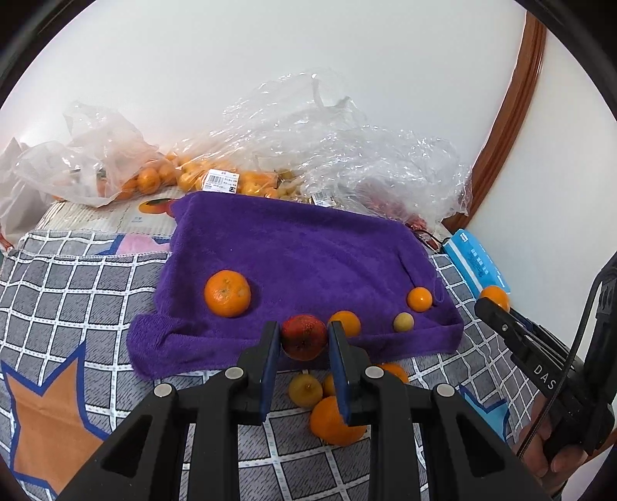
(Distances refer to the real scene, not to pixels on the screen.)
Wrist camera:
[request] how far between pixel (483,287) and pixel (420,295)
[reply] 18.4 cm
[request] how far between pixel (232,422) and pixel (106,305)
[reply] 19.8 cm
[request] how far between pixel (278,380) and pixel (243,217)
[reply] 20.3 cm
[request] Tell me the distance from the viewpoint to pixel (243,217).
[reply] 29.4 cm
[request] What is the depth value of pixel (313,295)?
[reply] 25.4 cm
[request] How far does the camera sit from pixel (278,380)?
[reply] 18.1 cm
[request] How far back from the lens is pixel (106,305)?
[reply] 16.5 cm
